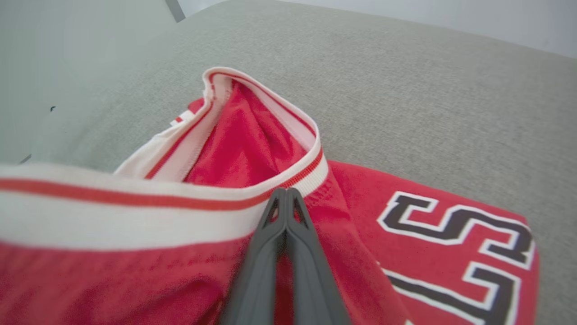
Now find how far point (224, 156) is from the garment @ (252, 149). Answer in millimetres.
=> 20 mm
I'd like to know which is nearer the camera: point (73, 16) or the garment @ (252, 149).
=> the garment @ (252, 149)
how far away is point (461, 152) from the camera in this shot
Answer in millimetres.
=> 142 mm
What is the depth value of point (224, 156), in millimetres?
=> 149 mm
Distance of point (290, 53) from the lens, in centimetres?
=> 25.8 cm
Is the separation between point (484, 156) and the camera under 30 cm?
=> yes
